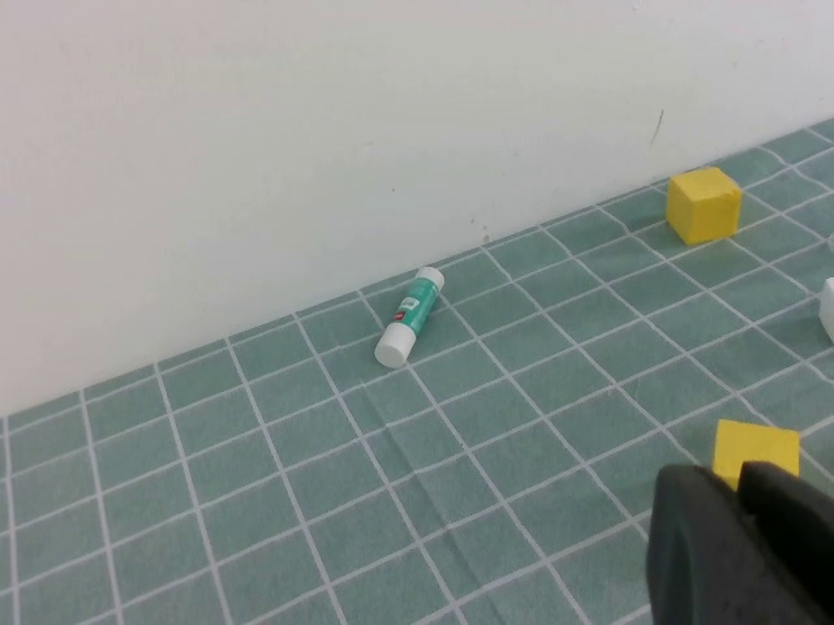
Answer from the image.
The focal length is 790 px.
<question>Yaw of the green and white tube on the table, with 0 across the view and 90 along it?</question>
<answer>71 degrees</answer>
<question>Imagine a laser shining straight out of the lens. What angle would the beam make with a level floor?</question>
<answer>37 degrees</answer>
